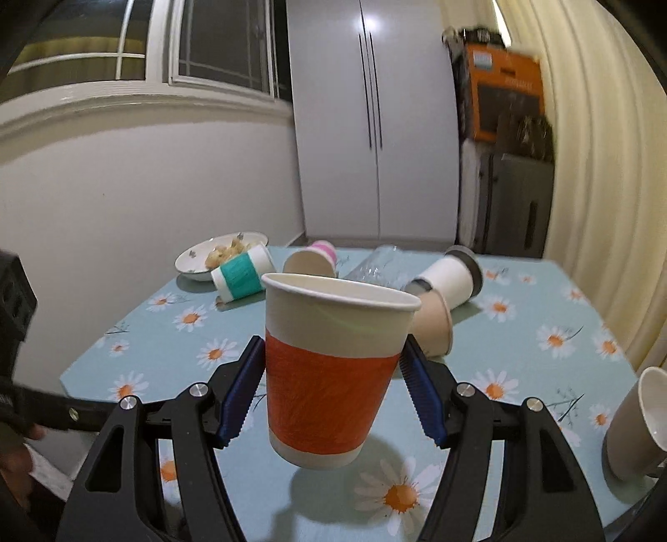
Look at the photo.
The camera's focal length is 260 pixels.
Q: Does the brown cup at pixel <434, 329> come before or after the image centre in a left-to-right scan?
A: after
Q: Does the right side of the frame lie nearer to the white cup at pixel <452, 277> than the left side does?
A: yes
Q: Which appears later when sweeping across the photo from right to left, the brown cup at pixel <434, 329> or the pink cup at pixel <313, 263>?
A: the pink cup
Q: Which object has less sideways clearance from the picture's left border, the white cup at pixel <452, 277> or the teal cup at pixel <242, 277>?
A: the teal cup
